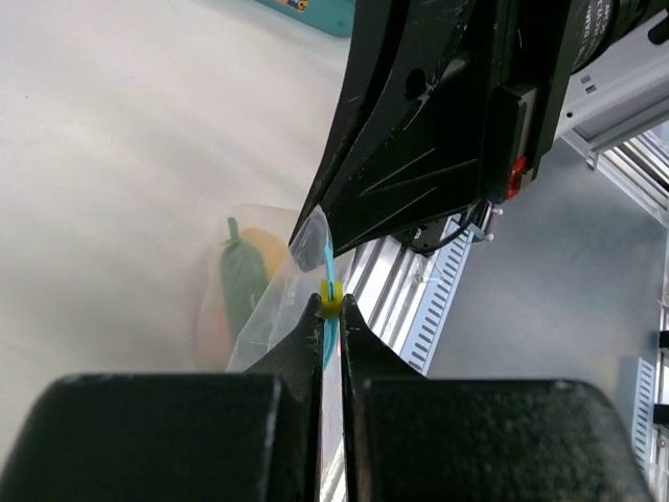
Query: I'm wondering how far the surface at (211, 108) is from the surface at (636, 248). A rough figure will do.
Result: 697 mm
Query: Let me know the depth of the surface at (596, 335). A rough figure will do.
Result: 582 mm
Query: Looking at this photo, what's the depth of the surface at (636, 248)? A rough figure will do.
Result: 680 mm
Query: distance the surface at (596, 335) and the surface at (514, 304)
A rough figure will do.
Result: 155 mm
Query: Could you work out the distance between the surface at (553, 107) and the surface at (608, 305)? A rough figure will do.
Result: 585 mm
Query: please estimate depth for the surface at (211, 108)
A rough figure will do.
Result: 435 mm
